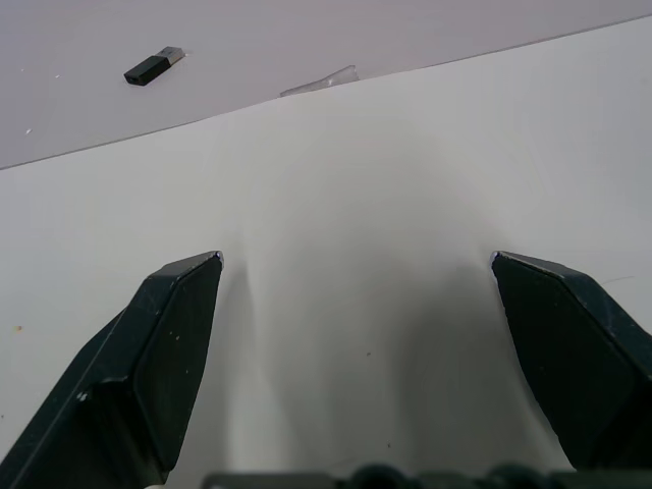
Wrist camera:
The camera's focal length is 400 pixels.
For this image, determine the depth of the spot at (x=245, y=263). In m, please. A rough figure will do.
0.12
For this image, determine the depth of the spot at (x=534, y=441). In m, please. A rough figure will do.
0.08
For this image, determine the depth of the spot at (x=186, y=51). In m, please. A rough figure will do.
0.23
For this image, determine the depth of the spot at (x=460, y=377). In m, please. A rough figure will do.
0.09
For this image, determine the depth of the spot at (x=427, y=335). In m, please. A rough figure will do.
0.10
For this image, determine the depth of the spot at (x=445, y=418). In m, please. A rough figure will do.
0.09
